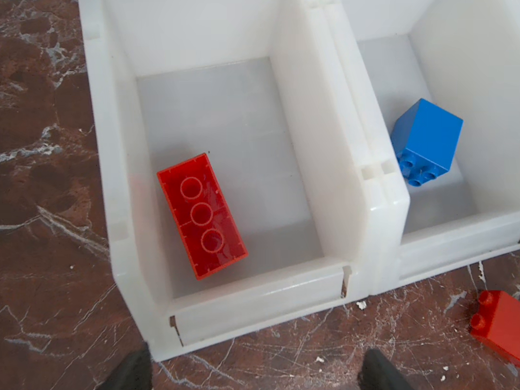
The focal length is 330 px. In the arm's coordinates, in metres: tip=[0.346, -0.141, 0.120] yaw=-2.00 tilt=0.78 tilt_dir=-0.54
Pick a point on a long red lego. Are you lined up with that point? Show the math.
Long red lego: at (214, 246)
Where the gripper would land if lowered vertically: (235, 337)
Gap right in the picture ≈ -0.013 m
Gap up in the picture ≈ 0.045 m
Picture right, in the arm's axes = (cos(yaw), sin(yaw)) = (cos(-2.00), sin(-2.00)) = (-0.416, -0.909)
Picture up, in the arm's axes = (-sin(yaw), cos(yaw)) = (0.909, -0.416)
Move = gap right * picture right + gap up * picture up = -0.013 * (-0.416, -0.909) + 0.045 * (0.909, -0.416) = (0.046, -0.007) m
Target = tip + move = (0.346, -0.141) + (0.046, -0.007) = (0.392, -0.148) m
Distance to move = sqrt(0.046^2 + (-0.007)^2) = 0.047 m
Lined up (within 0.02 m)? 0.047 >= 0.02, so no
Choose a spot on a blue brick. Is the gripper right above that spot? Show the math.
Blue brick: at (426, 131)
Where the gripper would land if lowered vertically: (235, 337)
Gap right in the picture ≈ 0.121 m
Gap up in the picture ≈ 0.113 m
Picture right, in the arm's axes = (cos(yaw), sin(yaw)) = (cos(-2.00), sin(-2.00)) = (-0.416, -0.909)
Picture up, in the arm's axes = (-sin(yaw), cos(yaw)) = (0.909, -0.416)
Move = gap right * picture right + gap up * picture up = 0.121 * (-0.416, -0.909) + 0.113 * (0.909, -0.416) = (0.052, -0.157) m
Target = tip + move = (0.346, -0.141) + (0.052, -0.157) = (0.398, -0.298) m
Distance to move = sqrt(0.052^2 + (-0.157)^2) = 0.165 m
Lined up (within 0.02 m)? 0.165 >= 0.02, so no
